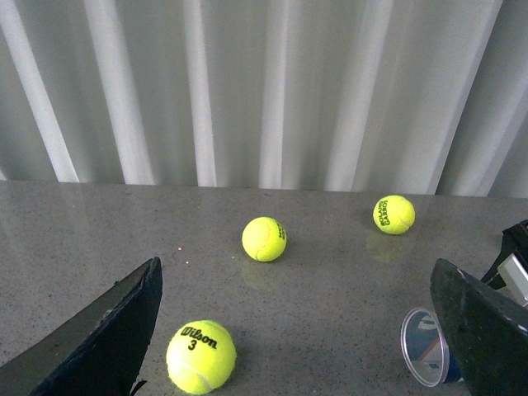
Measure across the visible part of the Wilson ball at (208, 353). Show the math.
True size ≈ 6.8 cm
Opposite edges: (167, 368), (234, 345)
Apparent size = √((234 − 167)² + (368 − 345)²) = 71 px
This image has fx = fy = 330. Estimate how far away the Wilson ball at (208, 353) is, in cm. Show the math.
Depth = focal length × true size ÷ apparent size = 330 × 6.8 ÷ 71 = 31.6 cm
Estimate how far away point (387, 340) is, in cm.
40.4
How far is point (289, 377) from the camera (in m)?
0.36
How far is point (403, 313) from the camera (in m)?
0.44
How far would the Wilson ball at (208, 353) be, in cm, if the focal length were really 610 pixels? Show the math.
Depth = focal length × true size ÷ apparent size = 610 × 6.8 ÷ 71 = 58.4 cm
